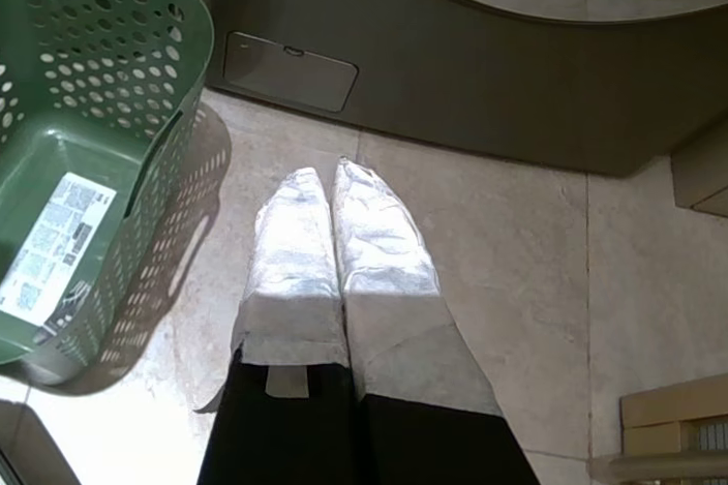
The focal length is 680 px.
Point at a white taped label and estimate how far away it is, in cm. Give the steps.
Location: (37, 277)
Edges: (23, 320), (82, 178)
Apparent size = sqrt((82 - 23)**2 + (320 - 178)**2) = 154 px
Physical size ~ 19.3 cm
Distance = focal length * physical size / apparent size = 680 * 19.3 / 154 = 85.2 cm
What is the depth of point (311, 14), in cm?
75.1
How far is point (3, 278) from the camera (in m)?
0.806
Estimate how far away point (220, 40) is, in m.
0.831
